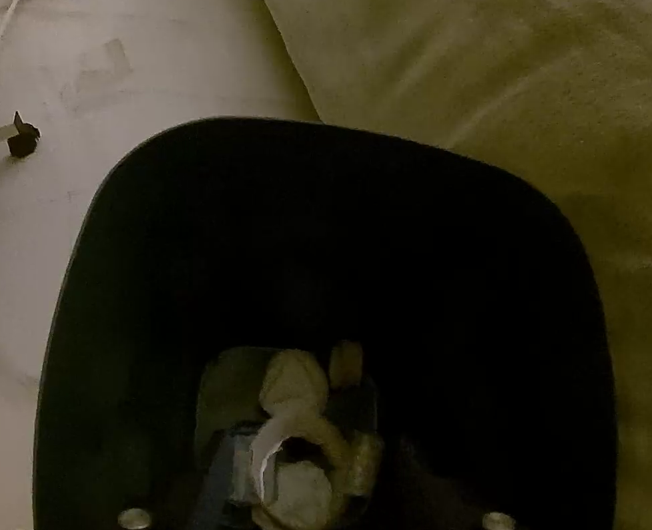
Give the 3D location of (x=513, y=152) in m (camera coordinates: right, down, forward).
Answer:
(0.095, -0.061, 0.190)

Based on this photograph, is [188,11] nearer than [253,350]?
No

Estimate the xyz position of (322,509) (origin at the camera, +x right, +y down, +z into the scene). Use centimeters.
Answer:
(-0.2, 21.1, 31.0)

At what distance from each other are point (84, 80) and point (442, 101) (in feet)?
1.895

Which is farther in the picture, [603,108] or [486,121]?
[486,121]

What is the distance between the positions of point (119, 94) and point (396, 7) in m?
0.446

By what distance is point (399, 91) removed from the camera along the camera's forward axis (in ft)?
0.915

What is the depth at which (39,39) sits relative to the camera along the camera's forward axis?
0.574m

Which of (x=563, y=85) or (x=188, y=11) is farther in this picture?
(x=188, y=11)

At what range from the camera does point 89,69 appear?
1.781ft

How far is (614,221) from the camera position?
0.472ft

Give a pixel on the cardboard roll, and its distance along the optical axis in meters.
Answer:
(308, 462), 0.328 meters

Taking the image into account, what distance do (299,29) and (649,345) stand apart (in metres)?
0.478

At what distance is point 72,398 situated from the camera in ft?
0.371

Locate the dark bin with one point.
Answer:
[102,309]

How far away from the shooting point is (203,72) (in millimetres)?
566

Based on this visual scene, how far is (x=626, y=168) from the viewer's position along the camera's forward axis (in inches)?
5.22

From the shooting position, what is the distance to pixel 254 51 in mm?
603

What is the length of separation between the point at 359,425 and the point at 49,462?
30.4 cm
